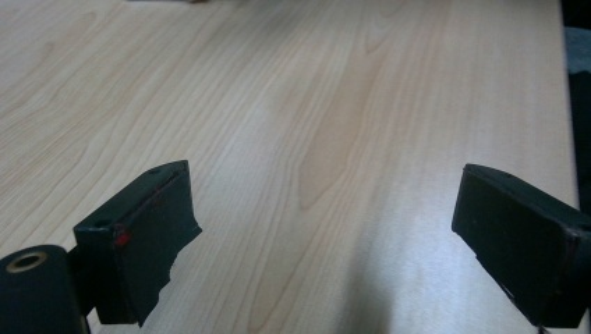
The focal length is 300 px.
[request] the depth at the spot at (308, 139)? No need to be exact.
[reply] Around 7 inches
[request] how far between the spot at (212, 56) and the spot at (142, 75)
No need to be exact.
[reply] Around 2 inches
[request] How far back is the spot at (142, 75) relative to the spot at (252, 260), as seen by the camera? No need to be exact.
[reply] Around 3 inches
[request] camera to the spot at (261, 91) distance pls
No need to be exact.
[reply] Around 8 inches
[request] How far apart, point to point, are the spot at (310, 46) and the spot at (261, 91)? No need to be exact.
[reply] Around 2 inches
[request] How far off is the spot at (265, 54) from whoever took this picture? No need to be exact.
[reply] Around 8 inches
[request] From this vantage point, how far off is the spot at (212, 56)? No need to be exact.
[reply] Around 8 inches
